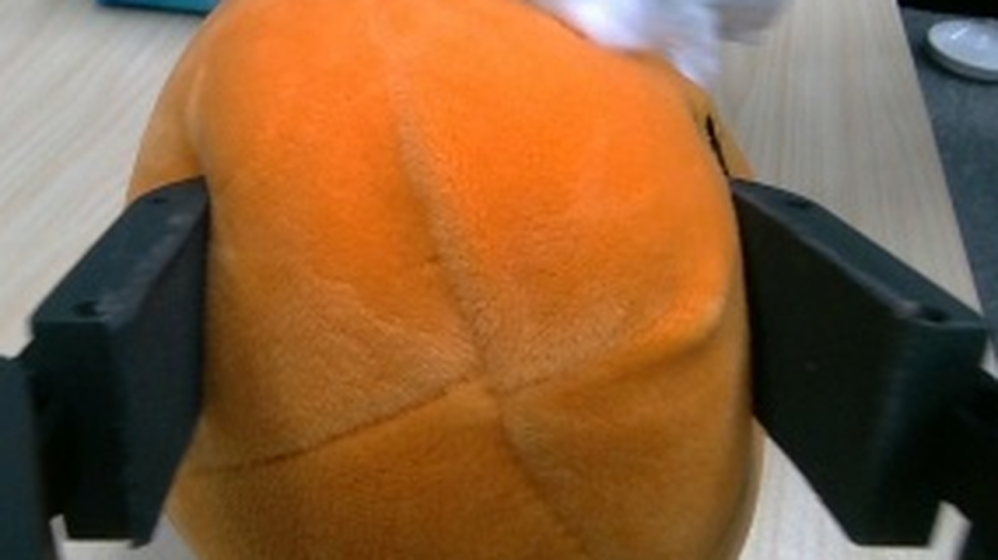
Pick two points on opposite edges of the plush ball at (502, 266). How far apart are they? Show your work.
Actual size ≈ 5.7 cm
Edges: (208, 266), (740, 266)
Apparent size = 740 − 208 = 532 px
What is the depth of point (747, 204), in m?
0.088
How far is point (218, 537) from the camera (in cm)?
8.3
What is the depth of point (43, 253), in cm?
23.0
